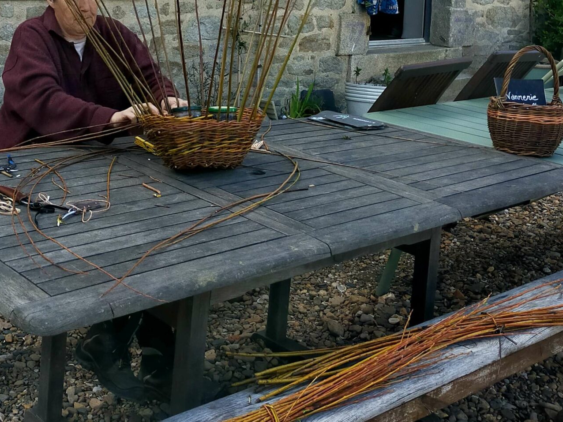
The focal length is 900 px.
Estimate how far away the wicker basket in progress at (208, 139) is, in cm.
254.3
